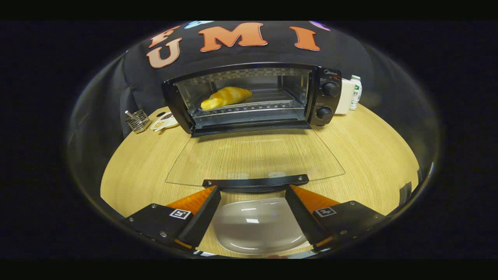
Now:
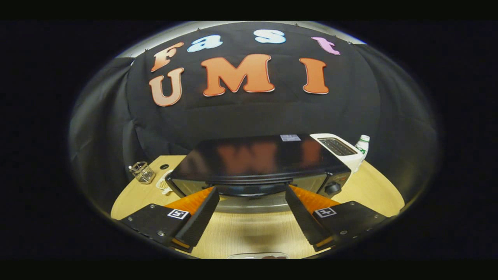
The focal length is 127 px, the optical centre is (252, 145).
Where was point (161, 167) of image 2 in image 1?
[157, 115]
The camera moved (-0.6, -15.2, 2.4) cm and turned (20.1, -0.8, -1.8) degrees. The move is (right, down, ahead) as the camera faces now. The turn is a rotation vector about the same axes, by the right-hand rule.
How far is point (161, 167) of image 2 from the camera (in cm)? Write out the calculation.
Same point in image 1: (157, 115)
Lens distortion: too large to triangulate
Depth by eye ≈ 59.0 cm
